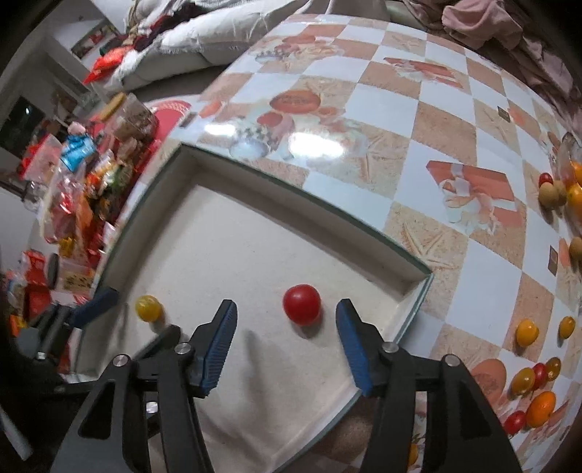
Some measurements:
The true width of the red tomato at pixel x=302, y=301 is 21 millimeters.
